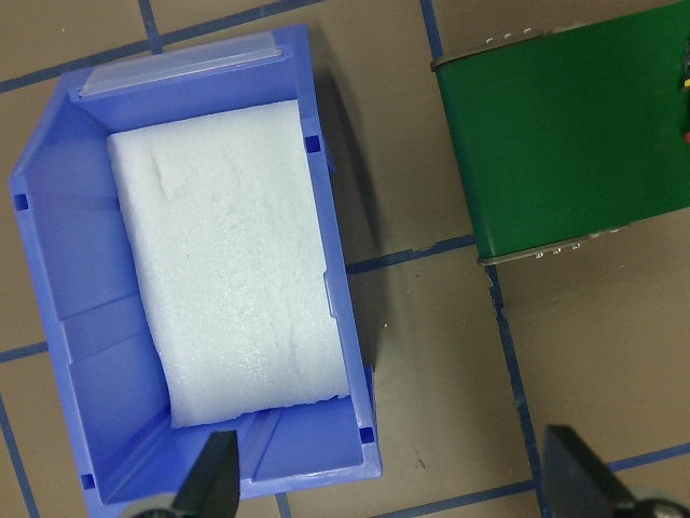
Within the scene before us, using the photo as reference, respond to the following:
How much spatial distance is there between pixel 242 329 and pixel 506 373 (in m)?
0.239

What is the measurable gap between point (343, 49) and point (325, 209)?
7.75 inches

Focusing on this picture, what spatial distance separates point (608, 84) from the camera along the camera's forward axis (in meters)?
0.366

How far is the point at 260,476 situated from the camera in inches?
13.29

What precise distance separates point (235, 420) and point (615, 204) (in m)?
0.349

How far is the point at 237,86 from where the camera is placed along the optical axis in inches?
15.55

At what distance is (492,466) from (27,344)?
0.444 m

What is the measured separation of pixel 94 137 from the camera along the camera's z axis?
1.330 ft

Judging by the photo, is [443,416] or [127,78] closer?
[127,78]

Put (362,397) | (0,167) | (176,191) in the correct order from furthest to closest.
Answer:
(0,167), (176,191), (362,397)

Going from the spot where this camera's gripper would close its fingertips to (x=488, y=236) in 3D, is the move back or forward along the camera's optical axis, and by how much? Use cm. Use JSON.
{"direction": "forward", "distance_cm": 21.6}

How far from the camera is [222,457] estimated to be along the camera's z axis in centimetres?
12.9

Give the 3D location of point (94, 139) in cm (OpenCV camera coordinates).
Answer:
(-20.5, -9.8, 40.5)

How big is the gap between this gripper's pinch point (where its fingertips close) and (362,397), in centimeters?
16.2

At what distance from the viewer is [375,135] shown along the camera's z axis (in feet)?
1.445

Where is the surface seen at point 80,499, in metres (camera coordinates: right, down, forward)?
(-0.253, 0.225, 0.471)

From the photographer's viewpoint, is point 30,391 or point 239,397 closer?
point 239,397

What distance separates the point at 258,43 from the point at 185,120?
3.52 inches

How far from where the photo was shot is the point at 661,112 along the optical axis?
1.205 feet

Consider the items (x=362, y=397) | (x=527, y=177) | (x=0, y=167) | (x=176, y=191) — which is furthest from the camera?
(x=0, y=167)

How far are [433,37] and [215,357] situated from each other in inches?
13.16

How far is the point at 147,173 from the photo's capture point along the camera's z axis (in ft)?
1.378

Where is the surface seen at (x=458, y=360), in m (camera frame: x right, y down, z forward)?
(0.101, 0.091, 0.454)

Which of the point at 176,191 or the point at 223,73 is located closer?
the point at 223,73

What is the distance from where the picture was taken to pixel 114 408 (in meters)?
0.359

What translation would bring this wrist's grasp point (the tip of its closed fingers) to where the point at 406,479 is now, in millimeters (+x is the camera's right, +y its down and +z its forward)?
(42, 145, 303)

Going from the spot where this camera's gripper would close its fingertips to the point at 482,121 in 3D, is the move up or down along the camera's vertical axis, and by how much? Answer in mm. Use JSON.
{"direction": "up", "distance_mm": 161}
